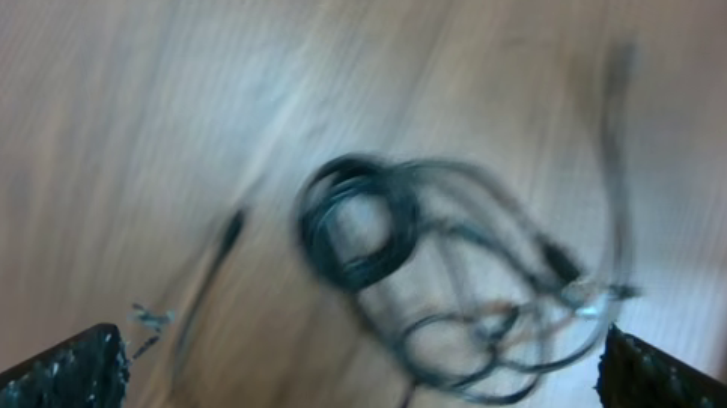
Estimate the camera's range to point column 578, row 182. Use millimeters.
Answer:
339 mm
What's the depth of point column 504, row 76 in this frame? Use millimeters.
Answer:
332 mm
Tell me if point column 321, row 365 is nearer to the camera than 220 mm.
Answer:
no
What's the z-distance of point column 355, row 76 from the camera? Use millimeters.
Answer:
318 mm
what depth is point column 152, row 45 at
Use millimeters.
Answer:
301 mm
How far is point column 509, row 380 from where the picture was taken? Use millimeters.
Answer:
331 mm
